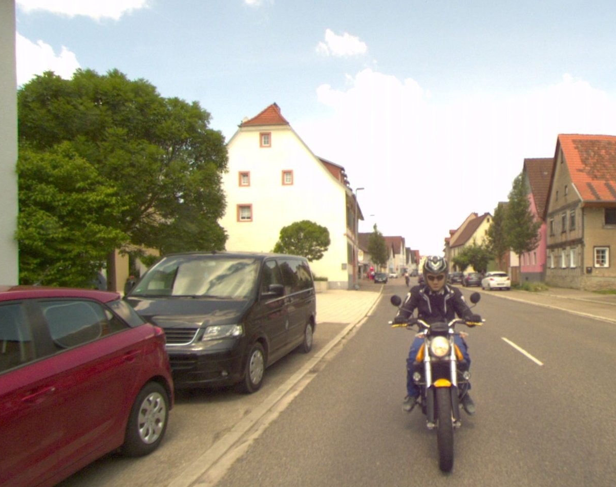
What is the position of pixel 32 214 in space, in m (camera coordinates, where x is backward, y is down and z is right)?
(-10.12, -0.47, -4.78)

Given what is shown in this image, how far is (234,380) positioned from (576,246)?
98.4ft

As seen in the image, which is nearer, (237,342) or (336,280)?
(237,342)

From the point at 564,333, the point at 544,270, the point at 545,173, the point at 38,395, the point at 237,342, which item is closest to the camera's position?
the point at 38,395

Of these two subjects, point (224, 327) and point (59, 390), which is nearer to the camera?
point (59, 390)

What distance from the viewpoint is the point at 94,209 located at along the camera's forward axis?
35.8ft

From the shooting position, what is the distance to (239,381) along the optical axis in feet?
19.1

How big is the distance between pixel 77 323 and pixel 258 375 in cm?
288

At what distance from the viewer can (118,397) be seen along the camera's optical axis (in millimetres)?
4006

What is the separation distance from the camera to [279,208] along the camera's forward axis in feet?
128

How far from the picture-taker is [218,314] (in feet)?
20.2

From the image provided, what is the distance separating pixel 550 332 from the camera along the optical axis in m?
10.9

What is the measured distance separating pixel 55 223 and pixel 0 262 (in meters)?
1.59

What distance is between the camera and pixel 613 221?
99.3 ft

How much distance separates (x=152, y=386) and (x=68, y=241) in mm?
7280

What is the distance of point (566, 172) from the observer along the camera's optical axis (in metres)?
31.3

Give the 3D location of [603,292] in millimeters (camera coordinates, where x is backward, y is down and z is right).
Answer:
(-25021, 2910, 18085)

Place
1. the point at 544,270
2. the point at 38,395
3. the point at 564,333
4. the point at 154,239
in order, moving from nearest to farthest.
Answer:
the point at 38,395, the point at 564,333, the point at 154,239, the point at 544,270

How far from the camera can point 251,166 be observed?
39.9 m

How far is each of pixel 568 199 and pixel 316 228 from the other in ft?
59.7

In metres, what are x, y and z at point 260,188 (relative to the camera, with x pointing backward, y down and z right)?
(-39.62, -4.33, -3.17)

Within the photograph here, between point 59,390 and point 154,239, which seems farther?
point 154,239

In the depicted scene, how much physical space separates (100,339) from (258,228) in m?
35.4
